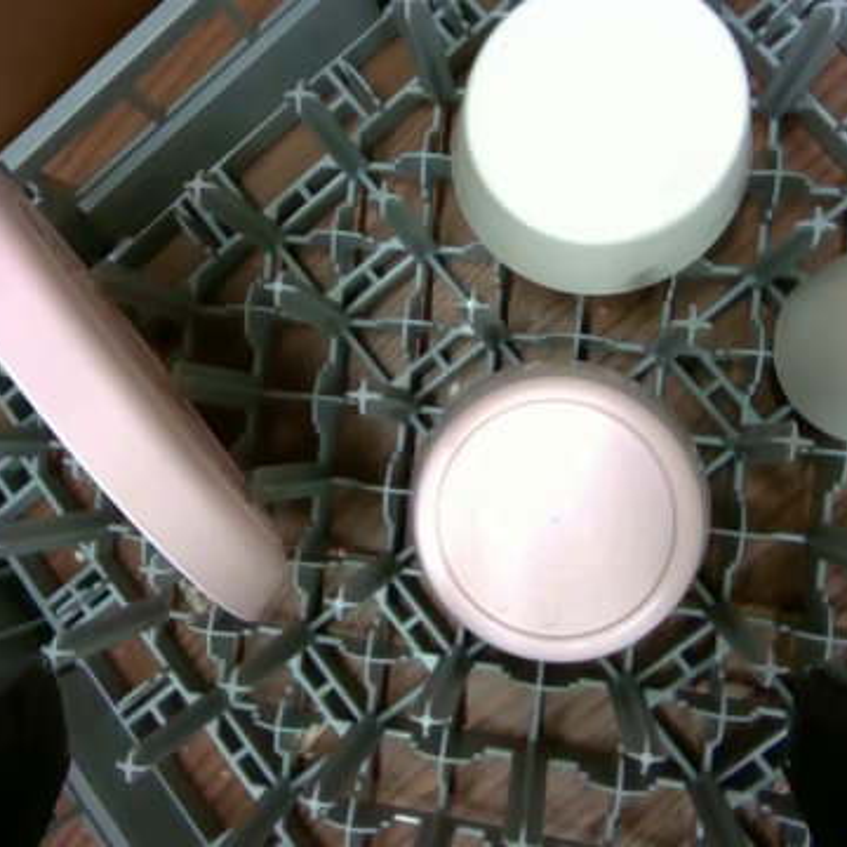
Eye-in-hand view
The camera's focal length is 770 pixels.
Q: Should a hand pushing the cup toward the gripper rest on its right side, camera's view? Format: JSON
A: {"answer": "yes"}
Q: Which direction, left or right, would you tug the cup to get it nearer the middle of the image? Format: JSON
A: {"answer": "left"}
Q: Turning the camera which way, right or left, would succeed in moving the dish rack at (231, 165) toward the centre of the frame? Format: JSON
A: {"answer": "left"}
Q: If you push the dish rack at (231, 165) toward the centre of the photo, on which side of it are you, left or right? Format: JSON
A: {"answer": "left"}
